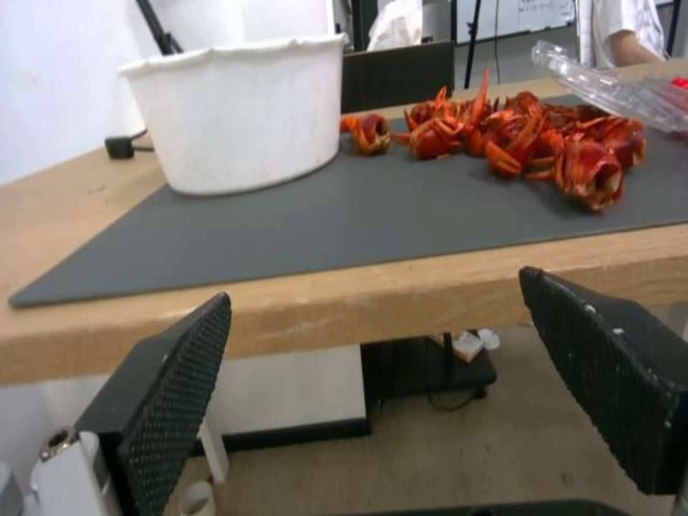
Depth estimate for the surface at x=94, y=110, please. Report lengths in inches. The depth is 29.7 in.
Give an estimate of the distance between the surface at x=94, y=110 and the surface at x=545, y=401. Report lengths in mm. Roughly 1388 mm in a straight line.
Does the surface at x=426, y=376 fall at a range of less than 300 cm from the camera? yep
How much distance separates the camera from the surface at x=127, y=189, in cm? About 38.8 cm.
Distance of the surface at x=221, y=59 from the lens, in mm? The depth is 259 mm.
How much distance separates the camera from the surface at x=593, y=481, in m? Depth: 0.917 m.
